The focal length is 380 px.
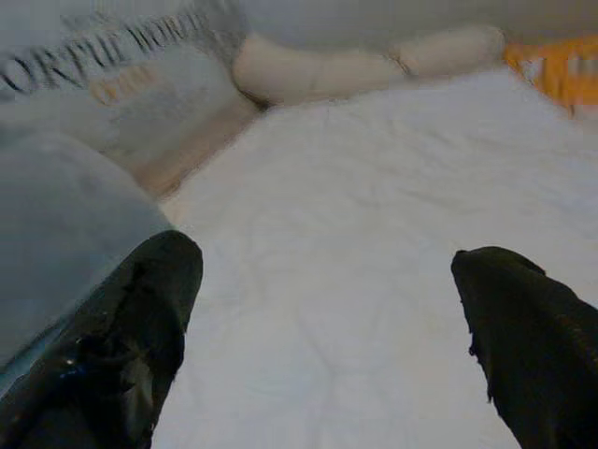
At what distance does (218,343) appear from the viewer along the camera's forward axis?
37.8cm

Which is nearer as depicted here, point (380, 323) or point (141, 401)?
point (141, 401)

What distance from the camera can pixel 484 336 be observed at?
0.09 m

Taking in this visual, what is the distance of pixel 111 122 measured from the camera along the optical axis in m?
0.71

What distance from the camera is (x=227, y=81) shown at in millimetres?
1049

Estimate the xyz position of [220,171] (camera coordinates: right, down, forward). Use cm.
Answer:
(-16.0, -10.6, 79.5)

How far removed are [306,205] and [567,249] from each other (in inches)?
13.09

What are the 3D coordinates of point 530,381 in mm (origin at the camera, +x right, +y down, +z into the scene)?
(43, 29, 70)

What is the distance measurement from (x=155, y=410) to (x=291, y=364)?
0.927 ft

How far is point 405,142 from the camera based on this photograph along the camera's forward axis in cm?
70.2

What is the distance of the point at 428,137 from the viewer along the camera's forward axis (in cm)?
69.8

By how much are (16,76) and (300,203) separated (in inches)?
18.88

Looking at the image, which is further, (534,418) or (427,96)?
(427,96)

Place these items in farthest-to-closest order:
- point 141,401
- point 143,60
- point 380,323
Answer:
point 143,60 > point 380,323 > point 141,401

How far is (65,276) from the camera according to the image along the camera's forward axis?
1.432 ft

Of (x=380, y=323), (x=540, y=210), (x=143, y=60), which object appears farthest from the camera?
(x=143, y=60)

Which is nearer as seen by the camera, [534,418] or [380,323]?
[534,418]

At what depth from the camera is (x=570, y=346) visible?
0.201 feet

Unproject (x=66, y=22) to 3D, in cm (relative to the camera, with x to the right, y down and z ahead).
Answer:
(-41.4, -36.0, 68.2)

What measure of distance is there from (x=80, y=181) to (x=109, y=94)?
30.8 cm

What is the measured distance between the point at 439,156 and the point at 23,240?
0.58 metres

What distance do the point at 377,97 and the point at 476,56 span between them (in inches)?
10.82

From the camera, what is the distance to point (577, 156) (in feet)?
1.71
